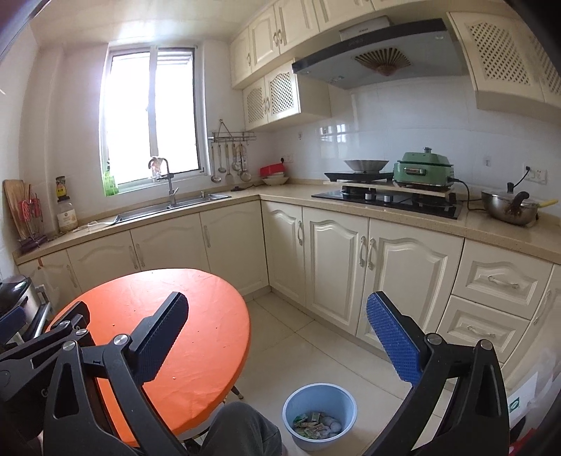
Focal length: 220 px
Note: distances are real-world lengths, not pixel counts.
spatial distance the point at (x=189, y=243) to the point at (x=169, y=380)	1.03 metres
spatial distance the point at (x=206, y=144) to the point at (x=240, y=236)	0.89 metres
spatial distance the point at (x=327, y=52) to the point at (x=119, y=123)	1.61 metres
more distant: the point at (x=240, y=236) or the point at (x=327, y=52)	the point at (x=240, y=236)
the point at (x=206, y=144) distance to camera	1.66 metres
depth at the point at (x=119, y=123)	1.26 metres
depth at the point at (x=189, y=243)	1.19 metres
